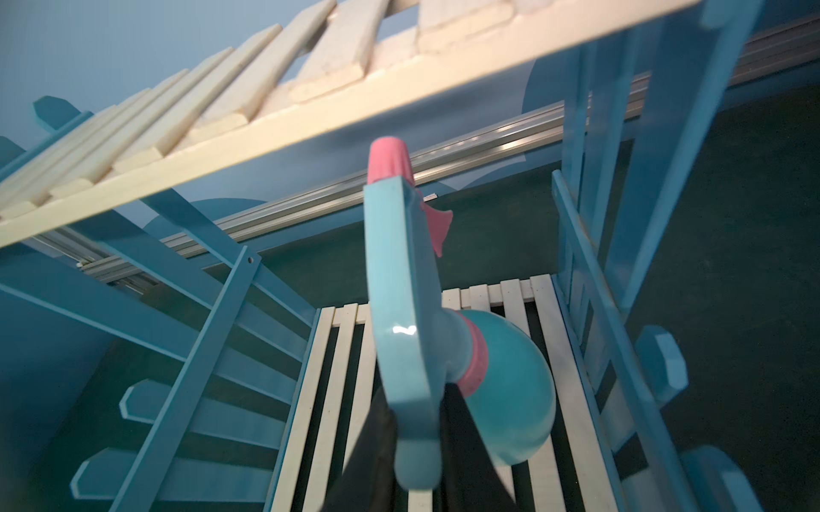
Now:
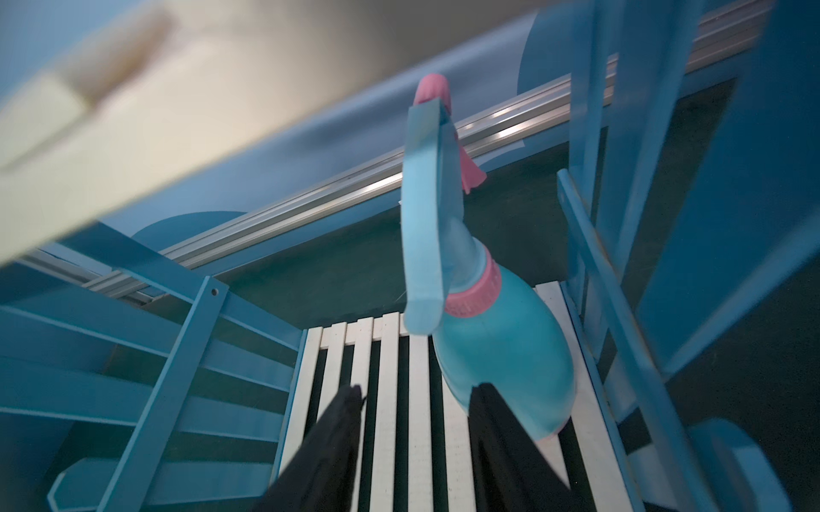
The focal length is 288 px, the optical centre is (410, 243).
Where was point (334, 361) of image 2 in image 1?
[345, 337]
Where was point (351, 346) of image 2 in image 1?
[361, 324]
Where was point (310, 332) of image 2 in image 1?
[323, 311]
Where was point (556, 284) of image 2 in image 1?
[548, 277]
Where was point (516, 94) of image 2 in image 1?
[520, 113]
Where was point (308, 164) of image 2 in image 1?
[330, 162]
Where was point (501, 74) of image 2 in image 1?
[508, 95]
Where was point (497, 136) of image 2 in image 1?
[501, 148]
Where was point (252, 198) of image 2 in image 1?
[275, 188]
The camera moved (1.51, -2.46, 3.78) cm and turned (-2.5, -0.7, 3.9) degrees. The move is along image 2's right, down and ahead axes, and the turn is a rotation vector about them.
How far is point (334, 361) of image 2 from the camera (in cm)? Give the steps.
In image 1: (345, 337)
Lens distortion: small
Without the rotation = (345, 337) rotated by (2.5, 0.7, -3.9) degrees = (356, 327)
Shift in y = 327 - 361 = -34 px
Pixels from centre = 327 - 243 = 84 px
Depth = (focal length · move down - pixels from centre · move ahead) / shift = (288 · (-2.46) - 84 · 3.78) / (-34) = (-708.48 - 317.52) / (-34) = -1026 / (-34) = 30.2 cm
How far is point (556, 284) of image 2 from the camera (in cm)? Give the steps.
In image 1: (548, 277)
Lens distortion: small
Without the rotation = (548, 277) rotated by (2.5, 0.7, -3.9) degrees = (553, 255)
Shift in y = 255 - 284 = -29 px
Pixels from centre = 255 - 243 = 12 px
Depth = (focal length · move down - pixels from centre · move ahead) / shift = (288 · (-2.46) - 12 · 3.78) / (-29) = (-708.48 - 45.36) / (-29) = -753.84 / (-29) = 26.0 cm
